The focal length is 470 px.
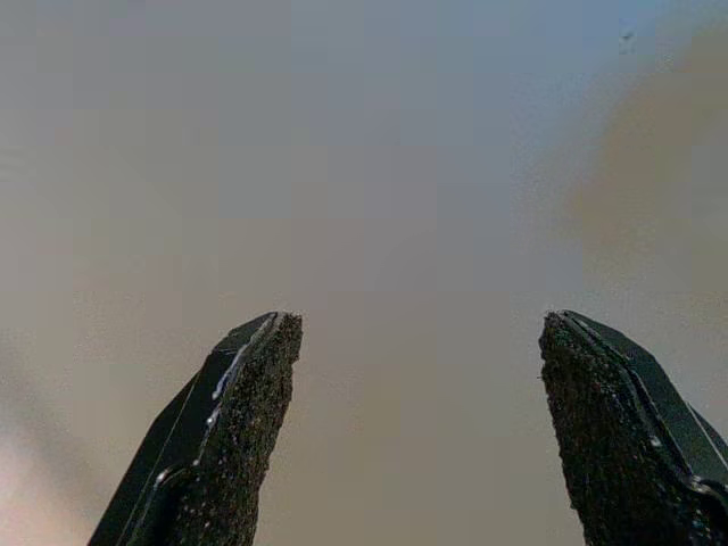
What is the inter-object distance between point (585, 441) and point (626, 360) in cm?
1.8

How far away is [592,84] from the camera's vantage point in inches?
7.99

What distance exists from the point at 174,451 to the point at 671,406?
7.7 cm

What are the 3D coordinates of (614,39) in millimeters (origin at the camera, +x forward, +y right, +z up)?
(192, 103, 97)

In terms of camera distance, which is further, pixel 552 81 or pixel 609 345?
pixel 552 81

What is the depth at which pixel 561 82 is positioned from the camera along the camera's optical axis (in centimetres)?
20.6

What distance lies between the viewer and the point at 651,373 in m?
0.08

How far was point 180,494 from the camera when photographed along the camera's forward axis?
2.53 inches

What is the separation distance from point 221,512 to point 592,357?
70mm

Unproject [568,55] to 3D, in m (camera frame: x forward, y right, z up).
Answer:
(0.199, 0.086, 0.094)

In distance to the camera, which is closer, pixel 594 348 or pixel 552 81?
pixel 594 348

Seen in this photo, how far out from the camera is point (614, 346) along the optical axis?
84mm

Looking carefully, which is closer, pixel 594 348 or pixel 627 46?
pixel 594 348

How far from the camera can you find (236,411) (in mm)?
77

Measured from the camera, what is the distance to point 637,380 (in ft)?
0.25

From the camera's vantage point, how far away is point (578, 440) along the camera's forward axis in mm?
88

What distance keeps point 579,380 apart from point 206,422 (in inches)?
2.69
